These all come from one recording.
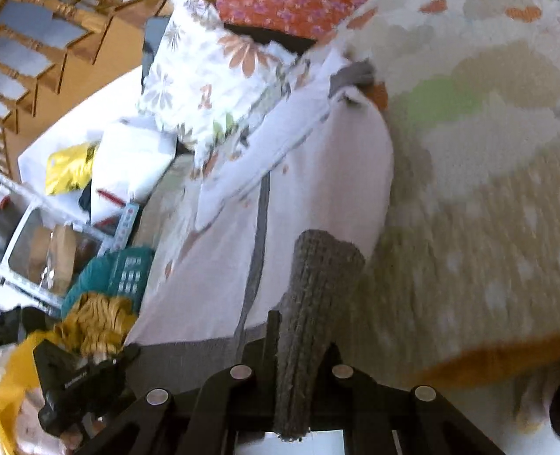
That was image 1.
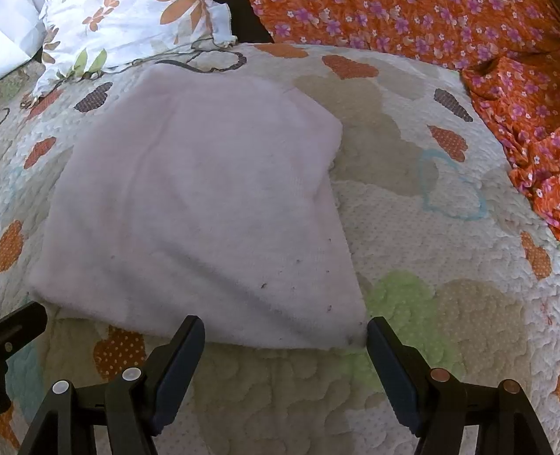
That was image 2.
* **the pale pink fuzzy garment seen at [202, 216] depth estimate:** 141 mm
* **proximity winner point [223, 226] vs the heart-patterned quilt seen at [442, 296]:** point [223, 226]
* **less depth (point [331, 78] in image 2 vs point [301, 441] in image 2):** point [301, 441] in image 2
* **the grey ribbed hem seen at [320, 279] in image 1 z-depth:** 99 mm
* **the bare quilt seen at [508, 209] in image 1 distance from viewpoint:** 123 mm
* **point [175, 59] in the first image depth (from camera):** 615 mm
